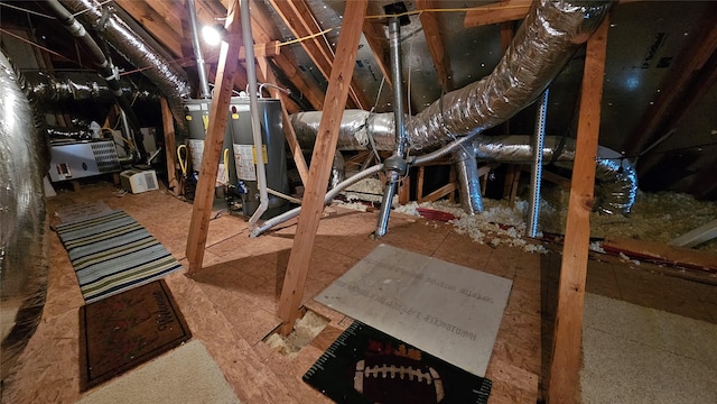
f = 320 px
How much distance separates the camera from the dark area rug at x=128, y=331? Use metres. 1.88
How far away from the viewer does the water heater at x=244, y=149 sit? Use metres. 3.11
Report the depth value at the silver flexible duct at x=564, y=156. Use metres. 3.01
